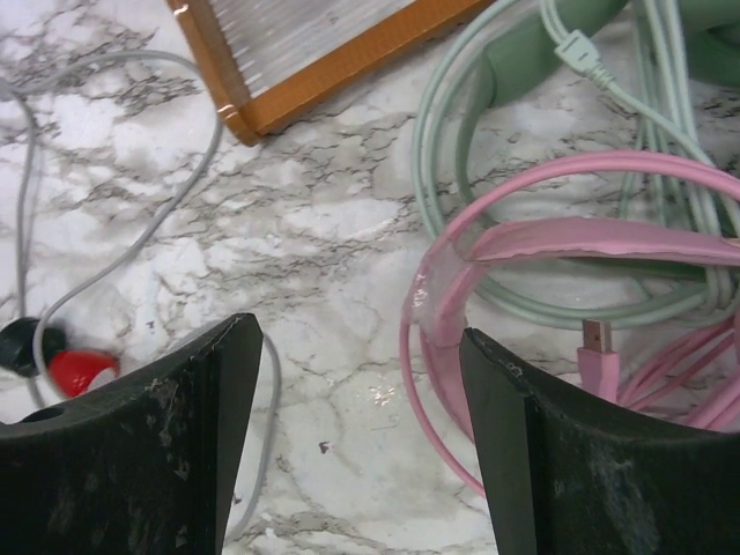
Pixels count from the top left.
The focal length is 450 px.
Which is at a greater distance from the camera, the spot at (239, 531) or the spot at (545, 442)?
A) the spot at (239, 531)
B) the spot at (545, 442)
A
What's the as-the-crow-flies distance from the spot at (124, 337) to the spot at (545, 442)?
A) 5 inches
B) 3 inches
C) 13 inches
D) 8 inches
C
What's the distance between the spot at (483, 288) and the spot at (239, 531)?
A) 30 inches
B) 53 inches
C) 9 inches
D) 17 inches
C
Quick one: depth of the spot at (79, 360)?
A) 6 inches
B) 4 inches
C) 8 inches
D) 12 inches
D
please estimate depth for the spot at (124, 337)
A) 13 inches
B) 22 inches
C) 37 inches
A
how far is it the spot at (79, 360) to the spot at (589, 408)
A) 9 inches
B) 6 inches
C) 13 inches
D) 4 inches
C
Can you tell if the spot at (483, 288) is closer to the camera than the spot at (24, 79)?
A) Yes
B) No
A
